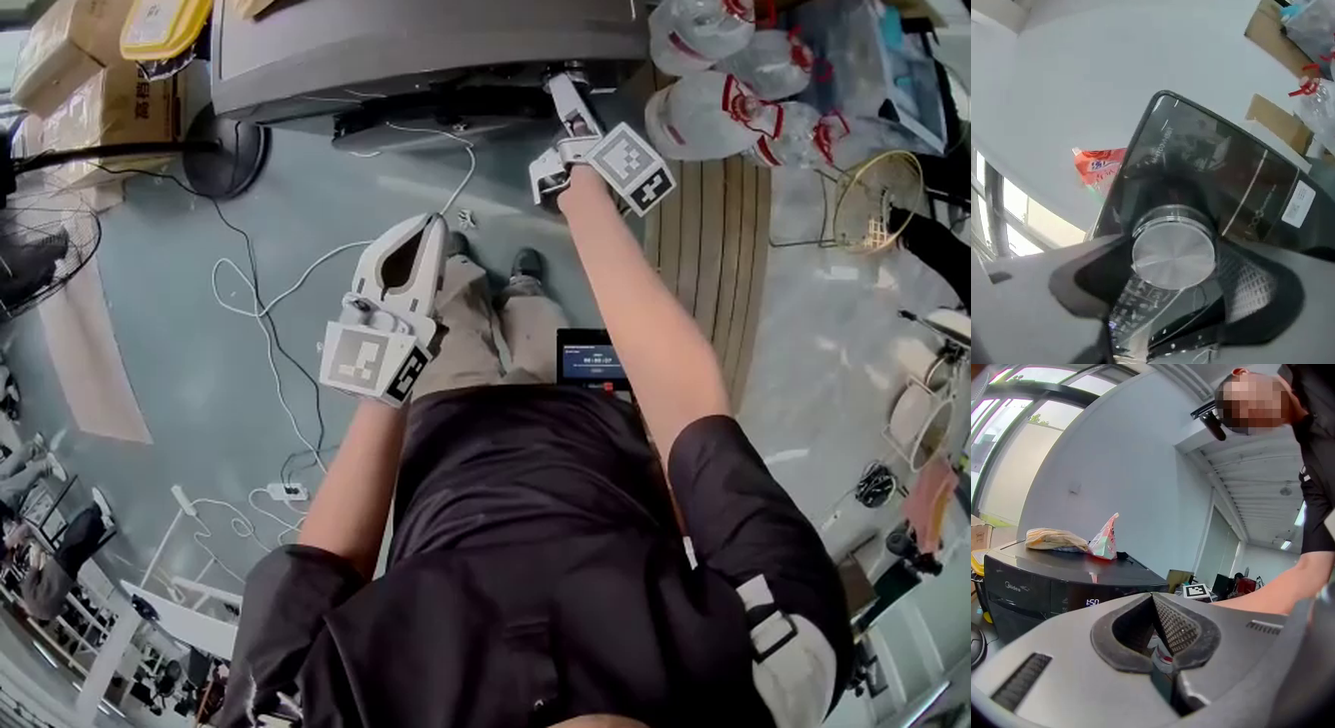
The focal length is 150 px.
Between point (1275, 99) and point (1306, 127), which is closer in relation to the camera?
point (1306, 127)

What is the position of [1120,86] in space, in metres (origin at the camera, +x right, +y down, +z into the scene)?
(-0.207, -0.552, 0.763)

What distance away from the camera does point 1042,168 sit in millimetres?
978

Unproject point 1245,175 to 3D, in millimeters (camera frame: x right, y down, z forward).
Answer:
(67, -4, 93)

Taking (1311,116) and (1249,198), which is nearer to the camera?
(1249,198)

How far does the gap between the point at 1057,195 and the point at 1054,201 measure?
0.065 metres

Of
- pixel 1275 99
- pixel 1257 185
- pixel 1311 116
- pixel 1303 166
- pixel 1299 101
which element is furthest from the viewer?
pixel 1275 99

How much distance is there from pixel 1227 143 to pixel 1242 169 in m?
0.022

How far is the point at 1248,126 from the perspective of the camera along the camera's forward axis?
23.29 inches

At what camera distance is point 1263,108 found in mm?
637

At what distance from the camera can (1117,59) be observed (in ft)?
2.336

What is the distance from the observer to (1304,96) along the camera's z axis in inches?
14.80

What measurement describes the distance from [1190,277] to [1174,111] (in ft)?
0.389

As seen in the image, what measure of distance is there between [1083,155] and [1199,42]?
2.956 feet

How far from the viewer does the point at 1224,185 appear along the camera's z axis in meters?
0.097

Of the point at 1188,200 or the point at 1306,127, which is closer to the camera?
the point at 1188,200

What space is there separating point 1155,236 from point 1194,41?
104.2cm

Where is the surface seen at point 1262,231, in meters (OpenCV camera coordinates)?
(0.099, 0.048, 0.111)

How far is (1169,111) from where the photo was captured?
96 mm

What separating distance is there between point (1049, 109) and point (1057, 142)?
0.231m

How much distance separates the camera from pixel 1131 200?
0.110 m

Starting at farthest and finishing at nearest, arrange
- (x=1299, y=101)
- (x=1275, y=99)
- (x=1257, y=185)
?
(x=1275, y=99) → (x=1299, y=101) → (x=1257, y=185)

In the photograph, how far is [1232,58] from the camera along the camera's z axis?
0.627 m
